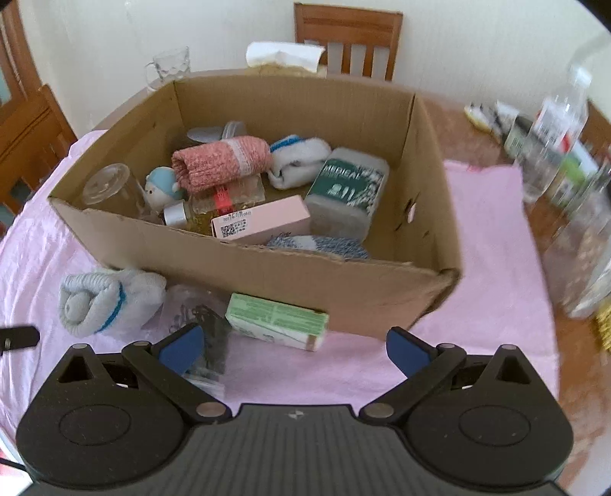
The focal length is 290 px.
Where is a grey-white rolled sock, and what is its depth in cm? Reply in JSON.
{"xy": [103, 303], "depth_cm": 14.6}
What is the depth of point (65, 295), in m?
0.15
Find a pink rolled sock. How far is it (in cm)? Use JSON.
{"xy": [222, 161], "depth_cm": 22.8}
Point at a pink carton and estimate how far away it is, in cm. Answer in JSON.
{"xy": [263, 223], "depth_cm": 22.2}
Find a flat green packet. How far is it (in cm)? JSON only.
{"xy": [276, 320], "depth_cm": 17.3}
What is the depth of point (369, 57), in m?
0.81
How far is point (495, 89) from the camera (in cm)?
75.4
